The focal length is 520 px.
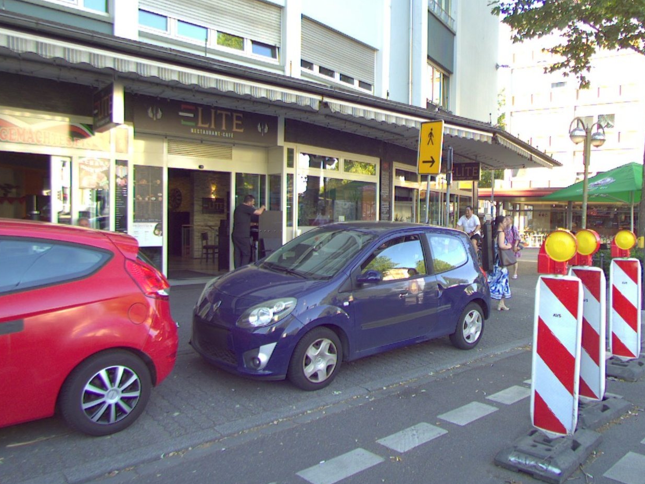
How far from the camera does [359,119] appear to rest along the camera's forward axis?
11.7m

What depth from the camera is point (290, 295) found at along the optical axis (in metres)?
4.65

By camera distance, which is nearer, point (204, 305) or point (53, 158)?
point (204, 305)

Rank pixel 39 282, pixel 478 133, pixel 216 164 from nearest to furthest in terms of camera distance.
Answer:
pixel 39 282
pixel 216 164
pixel 478 133

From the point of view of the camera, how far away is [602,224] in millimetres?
35632

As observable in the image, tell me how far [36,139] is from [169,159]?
2.49 m

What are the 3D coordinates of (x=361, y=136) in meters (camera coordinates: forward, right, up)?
(13.27, 1.02, 2.63)

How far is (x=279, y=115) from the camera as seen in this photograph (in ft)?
36.7

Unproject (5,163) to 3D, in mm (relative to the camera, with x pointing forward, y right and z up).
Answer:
(12509, -7295, 1762)

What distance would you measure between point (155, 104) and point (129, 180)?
55.8 inches

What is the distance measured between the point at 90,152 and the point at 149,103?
4.31 ft

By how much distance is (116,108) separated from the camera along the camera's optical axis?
788 cm

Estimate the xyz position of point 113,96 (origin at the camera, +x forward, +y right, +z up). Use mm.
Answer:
(7779, -3046, 2054)

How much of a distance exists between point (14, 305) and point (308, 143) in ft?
29.4

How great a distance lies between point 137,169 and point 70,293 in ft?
23.0

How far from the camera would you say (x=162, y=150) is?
34.3ft

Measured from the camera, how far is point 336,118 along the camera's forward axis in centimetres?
1127

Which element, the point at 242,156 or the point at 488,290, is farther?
the point at 242,156

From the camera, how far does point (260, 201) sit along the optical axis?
11892 mm

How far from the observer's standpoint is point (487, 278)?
6376mm

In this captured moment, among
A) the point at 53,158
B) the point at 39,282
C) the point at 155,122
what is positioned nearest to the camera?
the point at 39,282

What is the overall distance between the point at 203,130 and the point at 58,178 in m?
2.67

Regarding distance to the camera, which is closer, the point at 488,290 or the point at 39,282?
the point at 39,282
